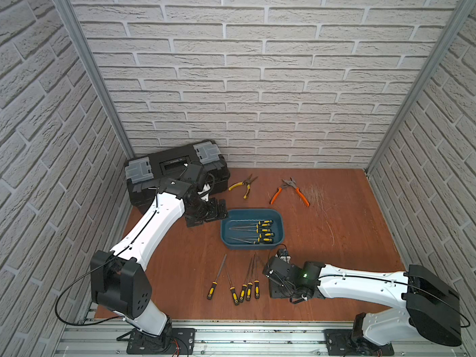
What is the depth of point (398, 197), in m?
1.054
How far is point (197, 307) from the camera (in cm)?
82.4
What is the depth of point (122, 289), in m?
0.436
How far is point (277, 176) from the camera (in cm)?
120.4
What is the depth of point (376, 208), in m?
1.092
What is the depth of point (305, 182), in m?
1.177
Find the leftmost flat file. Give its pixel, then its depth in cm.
(211, 293), 83.8 cm
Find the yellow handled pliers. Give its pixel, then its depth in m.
(248, 181), 1.173 m
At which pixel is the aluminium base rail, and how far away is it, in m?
(243, 350), 0.750 m
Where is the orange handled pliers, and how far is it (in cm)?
(286, 184), 116.3 cm
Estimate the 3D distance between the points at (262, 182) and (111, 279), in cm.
82.1
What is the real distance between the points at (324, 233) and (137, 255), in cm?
77.2
